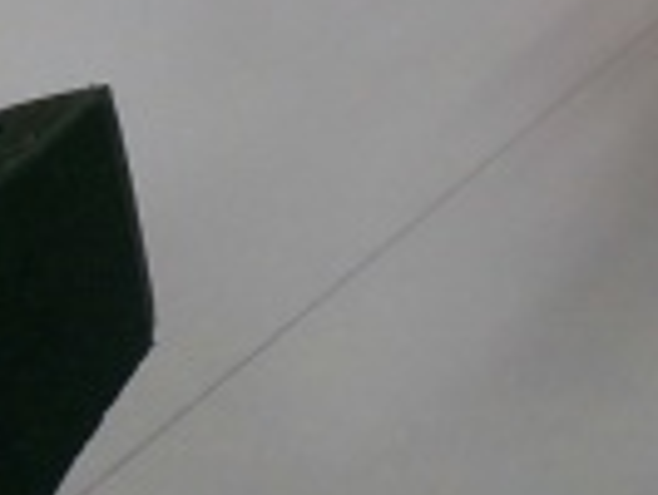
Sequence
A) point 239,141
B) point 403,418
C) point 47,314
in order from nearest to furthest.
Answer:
point 47,314 → point 403,418 → point 239,141

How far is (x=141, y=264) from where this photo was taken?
96 mm

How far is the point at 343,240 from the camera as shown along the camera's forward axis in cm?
23.8

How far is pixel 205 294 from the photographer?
0.235 meters

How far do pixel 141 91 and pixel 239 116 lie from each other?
2.4cm

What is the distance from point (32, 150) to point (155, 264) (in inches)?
6.26

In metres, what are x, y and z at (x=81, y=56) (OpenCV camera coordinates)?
(-0.056, -0.045, 0.274)

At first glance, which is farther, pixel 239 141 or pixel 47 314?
pixel 239 141

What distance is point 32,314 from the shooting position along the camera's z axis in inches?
3.20

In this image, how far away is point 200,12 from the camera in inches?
10.96

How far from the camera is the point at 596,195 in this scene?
237 millimetres

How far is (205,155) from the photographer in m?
0.254

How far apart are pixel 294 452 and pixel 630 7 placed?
141mm

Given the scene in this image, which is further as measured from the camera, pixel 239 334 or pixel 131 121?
pixel 131 121

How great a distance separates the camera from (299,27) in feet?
0.895

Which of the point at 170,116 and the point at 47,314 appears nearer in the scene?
the point at 47,314

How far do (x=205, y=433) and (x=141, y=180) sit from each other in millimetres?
63

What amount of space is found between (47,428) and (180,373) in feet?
0.468

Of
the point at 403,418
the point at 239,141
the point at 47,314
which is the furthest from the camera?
the point at 239,141

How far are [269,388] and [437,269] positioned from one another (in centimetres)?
4.2

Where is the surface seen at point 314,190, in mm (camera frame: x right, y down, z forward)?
(-2, -13, 246)

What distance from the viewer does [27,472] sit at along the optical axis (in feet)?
0.268

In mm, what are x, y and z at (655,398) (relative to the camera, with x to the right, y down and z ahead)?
(65, 31, 210)
